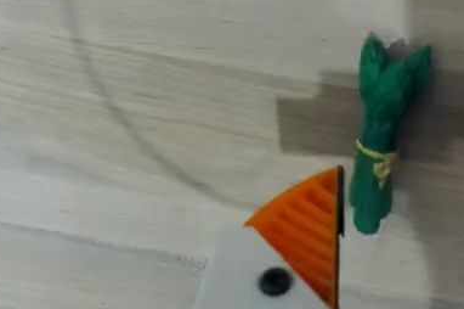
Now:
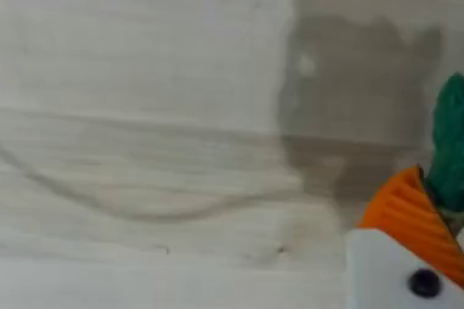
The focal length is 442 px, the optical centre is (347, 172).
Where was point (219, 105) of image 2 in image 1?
[264, 48]
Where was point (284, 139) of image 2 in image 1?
[323, 86]
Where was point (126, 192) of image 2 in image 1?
[182, 128]
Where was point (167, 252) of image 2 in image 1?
[212, 191]
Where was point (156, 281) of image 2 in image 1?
[200, 220]
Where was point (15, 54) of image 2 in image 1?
out of view
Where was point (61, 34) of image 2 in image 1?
out of view
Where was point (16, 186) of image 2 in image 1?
[95, 114]
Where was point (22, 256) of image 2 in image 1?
[94, 181]
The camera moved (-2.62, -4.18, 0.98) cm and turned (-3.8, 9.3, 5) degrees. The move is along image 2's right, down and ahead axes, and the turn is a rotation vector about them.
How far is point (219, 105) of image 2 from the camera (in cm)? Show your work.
Match in image 1: (264, 48)
Lens distortion: small
With the camera's turn undone = (264, 48) rotated by (3.8, -9.3, -5) degrees = (171, 20)
Parallax in y = 20 - 105 = -85 px
Pixels from centre = 20 - 172 = -152 px
Depth = (focal length · move down - pixels from centre · move ahead) / parallax = (442 · (-4.18) - (-152) · 0.98) / (-85) = (-1847.56 - (-148.96)) / (-85) = -1698.6 / (-85) = 20.0 cm
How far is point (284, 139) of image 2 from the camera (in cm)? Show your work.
Match in image 1: (323, 86)
Lens distortion: small
With the camera's turn undone = (323, 86) rotated by (3.8, -9.3, -5) degrees = (240, 58)
Parallax in y = 58 - 139 = -81 px
Pixels from centre = 58 - 172 = -114 px
Depth = (focal length · move down - pixels from centre · move ahead) / parallax = (442 · (-4.18) - (-114) · 0.98) / (-81) = (-1847.56 - (-111.72)) / (-81) = -1735.84 / (-81) = 21.4 cm
